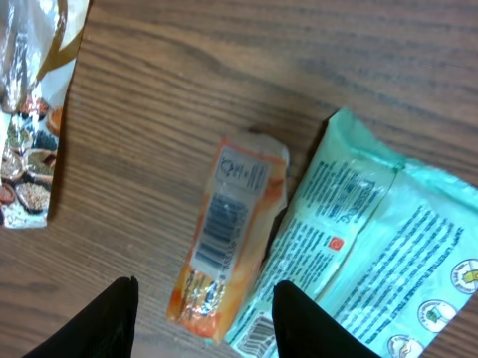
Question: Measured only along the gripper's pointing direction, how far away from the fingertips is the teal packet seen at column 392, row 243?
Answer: 3 cm.

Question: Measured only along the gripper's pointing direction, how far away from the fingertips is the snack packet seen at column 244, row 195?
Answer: 2 cm.

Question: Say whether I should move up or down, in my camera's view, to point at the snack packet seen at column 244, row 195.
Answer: Up.

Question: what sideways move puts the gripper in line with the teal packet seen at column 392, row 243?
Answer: Right: 7 cm.

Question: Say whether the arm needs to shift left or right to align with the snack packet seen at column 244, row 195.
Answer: Right.

